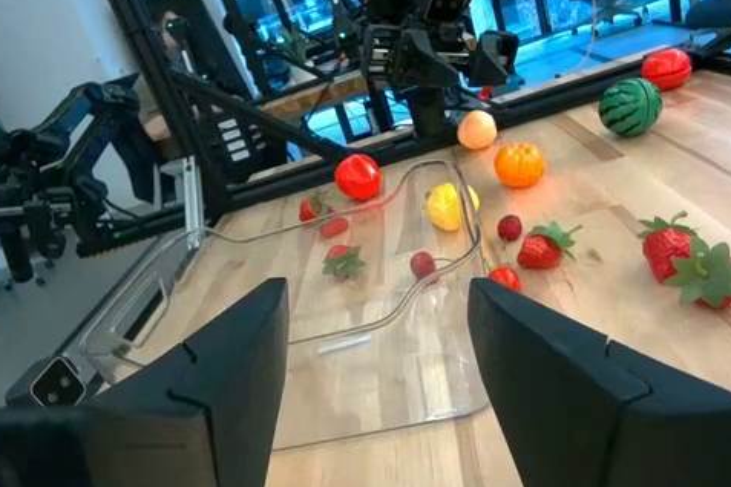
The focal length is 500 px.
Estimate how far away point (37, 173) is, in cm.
72.5
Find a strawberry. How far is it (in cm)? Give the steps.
Position in the image: (549, 241)
Edge pixels: (545, 266), (551, 222)
Size in pixels = sqrt((551 - 545)^2 + (266 - 222)^2) = 44 px
True size: about 3.7 cm
Depth = focal length * true size / size in pixels = 500 * 3.7 / 44 = 42.0 cm
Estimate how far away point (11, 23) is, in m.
3.396
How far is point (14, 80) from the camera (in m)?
3.513
